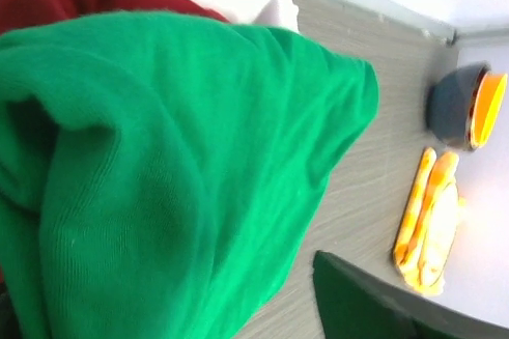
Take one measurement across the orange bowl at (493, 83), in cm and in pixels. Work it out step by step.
Physical size: about 11.2 cm
Edges: (474, 148), (496, 74)
Apparent size = sqrt((496 - 474)^2 + (148 - 74)^2) = 77 px
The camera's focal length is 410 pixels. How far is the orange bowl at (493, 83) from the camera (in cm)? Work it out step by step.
Distance from the camera = focal length * physical size / apparent size = 410 * 11.2 / 77 = 59.6 cm
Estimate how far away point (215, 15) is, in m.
0.20
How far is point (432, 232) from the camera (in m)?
0.69
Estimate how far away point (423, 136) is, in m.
0.68
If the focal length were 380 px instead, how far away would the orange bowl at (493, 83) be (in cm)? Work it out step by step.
Distance from the camera = focal length * physical size / apparent size = 380 * 11.2 / 77 = 55.3 cm
